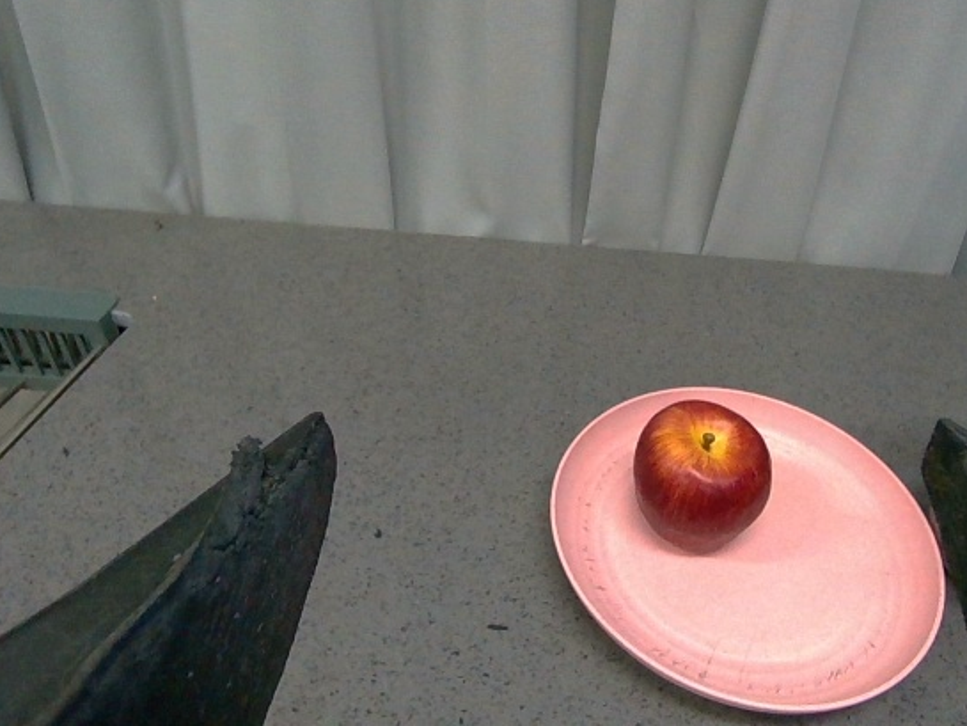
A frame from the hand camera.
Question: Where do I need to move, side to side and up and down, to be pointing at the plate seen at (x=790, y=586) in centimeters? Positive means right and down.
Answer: (12.4, 27.3)

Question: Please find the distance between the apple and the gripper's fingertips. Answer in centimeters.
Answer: 29.9

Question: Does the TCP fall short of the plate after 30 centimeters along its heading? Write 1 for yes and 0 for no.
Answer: 0

